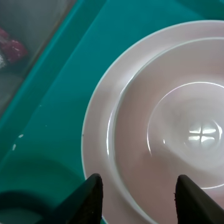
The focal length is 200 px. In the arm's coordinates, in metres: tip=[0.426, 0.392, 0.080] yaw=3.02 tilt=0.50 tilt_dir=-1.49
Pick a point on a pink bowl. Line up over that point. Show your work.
Pink bowl: at (202, 134)
Where the gripper would land: (147, 158)
Offset right in the image: about 0.045 m
Offset up in the image: about 0.021 m
Image right, in the arm's axes = (cos(yaw), sin(yaw)) = (cos(3.02), sin(3.02)) = (-0.993, 0.121)
Image up, in the arm's axes = (-sin(yaw), cos(yaw)) = (-0.121, -0.993)
Move = offset right * image right + offset up * image up = 0.045 * (-0.993, 0.121) + 0.021 * (-0.121, -0.993) = (-0.047, -0.015) m
Goal = tip + move = (0.426, 0.392) + (-0.047, -0.015) = (0.379, 0.377) m
Distance to move = sqrt((-0.047)^2 + (-0.015)^2) = 0.049 m
Lined up before the move (within 0.02 m)? 0.049 >= 0.02, so no
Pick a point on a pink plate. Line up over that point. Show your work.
Pink plate: at (96, 134)
Where the gripper would land: (147, 158)
Offset right in the image: about -0.042 m
Offset up in the image: about 0.019 m
Image right, in the arm's axes = (cos(yaw), sin(yaw)) = (cos(3.02), sin(3.02)) = (-0.993, 0.121)
Image up, in the arm's axes = (-sin(yaw), cos(yaw)) = (-0.121, -0.993)
Move = offset right * image right + offset up * image up = -0.042 * (-0.993, 0.121) + 0.019 * (-0.121, -0.993) = (0.039, -0.024) m
Goal = tip + move = (0.426, 0.392) + (0.039, -0.024) = (0.465, 0.368) m
Distance to move = sqrt(0.039^2 + (-0.024)^2) = 0.046 m
Lined up before the move (within 0.02 m)? 0.046 >= 0.02, so no
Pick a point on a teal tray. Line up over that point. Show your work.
Teal tray: at (47, 124)
Where the gripper would land: (147, 158)
Offset right in the image: about -0.094 m
Offset up in the image: about 0.027 m
Image right, in the arm's axes = (cos(yaw), sin(yaw)) = (cos(3.02), sin(3.02)) = (-0.993, 0.121)
Image up, in the arm's axes = (-sin(yaw), cos(yaw)) = (-0.121, -0.993)
Move = offset right * image right + offset up * image up = -0.094 * (-0.993, 0.121) + 0.027 * (-0.121, -0.993) = (0.090, -0.038) m
Goal = tip + move = (0.426, 0.392) + (0.090, -0.038) = (0.516, 0.354) m
Distance to move = sqrt(0.090^2 + (-0.038)^2) = 0.098 m
Lined up before the move (within 0.02 m)? 0.098 >= 0.02, so no
